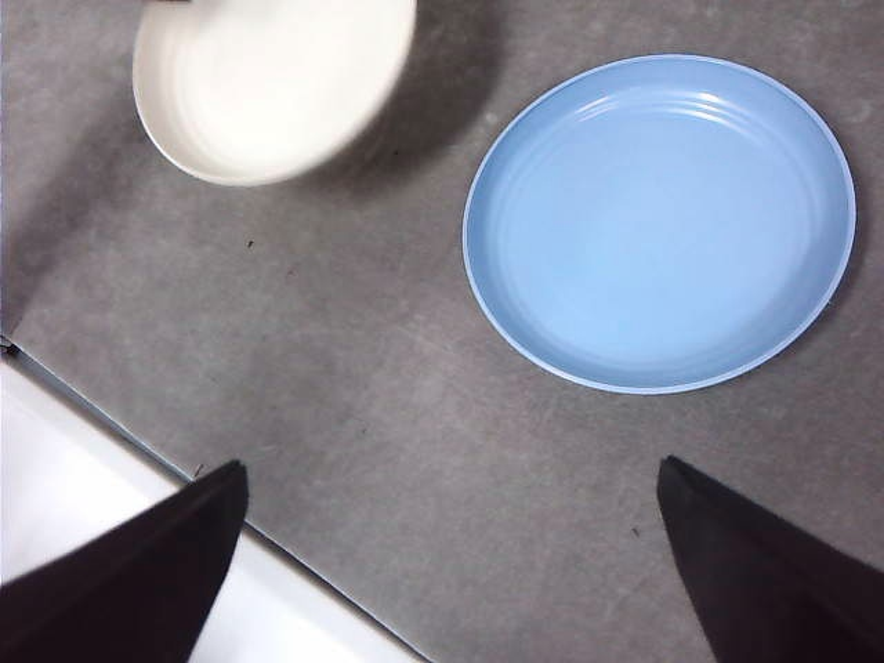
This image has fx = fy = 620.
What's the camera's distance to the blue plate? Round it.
Roughly 14 inches.
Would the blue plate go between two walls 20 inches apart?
Yes.
